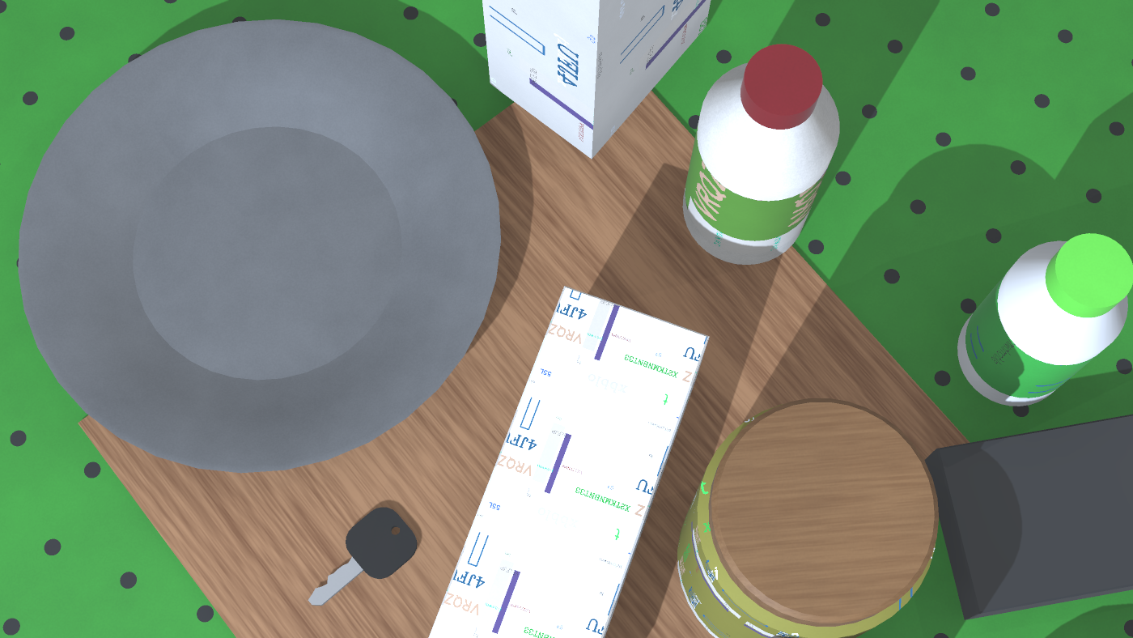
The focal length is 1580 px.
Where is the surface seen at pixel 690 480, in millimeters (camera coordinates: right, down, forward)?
(54, 71, 691)

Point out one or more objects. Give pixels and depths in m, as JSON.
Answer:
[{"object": "plate", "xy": [259, 246], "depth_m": 0.718}, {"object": "bottle", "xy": [760, 155], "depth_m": 0.622}]

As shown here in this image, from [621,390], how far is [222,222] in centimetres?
21.4

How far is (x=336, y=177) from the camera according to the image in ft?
2.390

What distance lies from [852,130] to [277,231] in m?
0.272

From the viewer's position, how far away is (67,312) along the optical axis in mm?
696

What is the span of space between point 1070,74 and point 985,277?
0.113 meters

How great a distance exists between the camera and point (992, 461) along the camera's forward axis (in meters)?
0.669

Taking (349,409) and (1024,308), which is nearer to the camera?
(1024,308)

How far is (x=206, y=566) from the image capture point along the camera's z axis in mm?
679

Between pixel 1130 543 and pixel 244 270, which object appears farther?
pixel 244 270

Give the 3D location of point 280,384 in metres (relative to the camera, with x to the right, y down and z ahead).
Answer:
(-0.126, 0.029, 0.698)

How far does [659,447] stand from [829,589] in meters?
0.102

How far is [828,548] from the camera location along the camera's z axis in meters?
0.554

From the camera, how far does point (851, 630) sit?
0.563m

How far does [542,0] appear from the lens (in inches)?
24.65

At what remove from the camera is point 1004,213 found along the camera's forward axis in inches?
28.80

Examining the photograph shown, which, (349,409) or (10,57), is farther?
(10,57)
